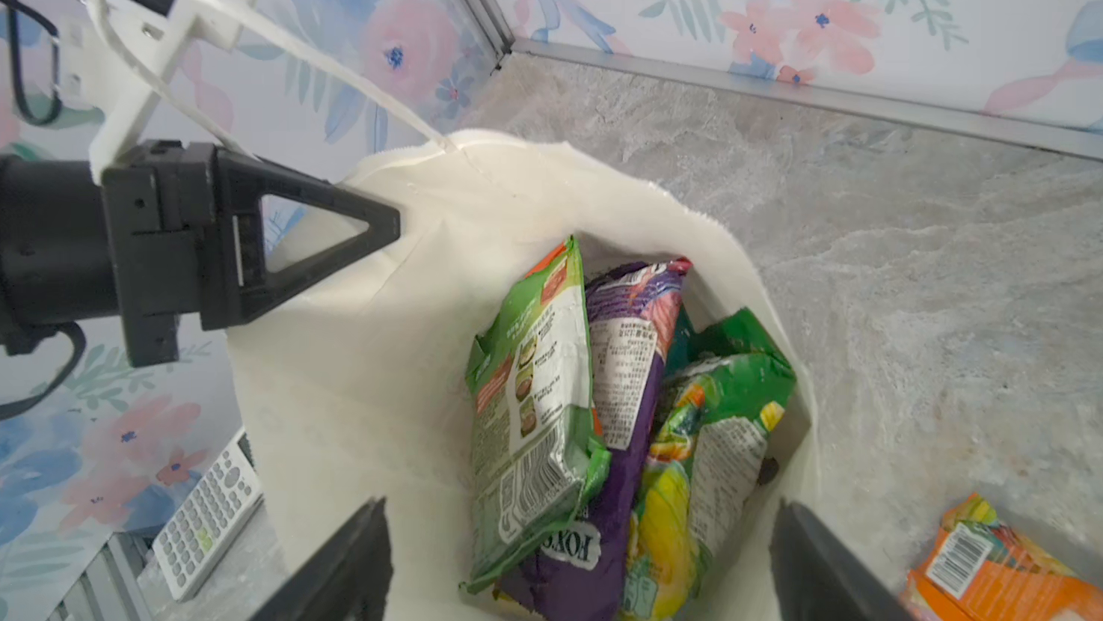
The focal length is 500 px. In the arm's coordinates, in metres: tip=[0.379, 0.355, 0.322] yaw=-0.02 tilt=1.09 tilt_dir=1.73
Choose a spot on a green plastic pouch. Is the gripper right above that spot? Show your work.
Green plastic pouch: at (539, 449)
Going straight down, the gripper lands at: (746, 591)
Error right in the image ≈ -0.063 m
Error up in the image ≈ 0.044 m
Image right, in the arm's axes = (cos(yaw), sin(yaw)) = (cos(-0.02), sin(-0.02)) = (1.000, -0.020)
Image up, in the arm's axes = (-sin(yaw), cos(yaw)) = (0.020, 1.000)
Move = error right × image right + error up × image up = -0.063 × (1.000, -0.020) + 0.044 × (0.020, 1.000) = (-0.062, 0.045) m
New position = tip + move = (0.379, 0.355) + (-0.062, 0.045) = (0.317, 0.400) m
Length of the move = √((-0.062)² + 0.045²) = 0.077 m
Lined up (within 0.02 m)? 0.077 ≥ 0.02, so no
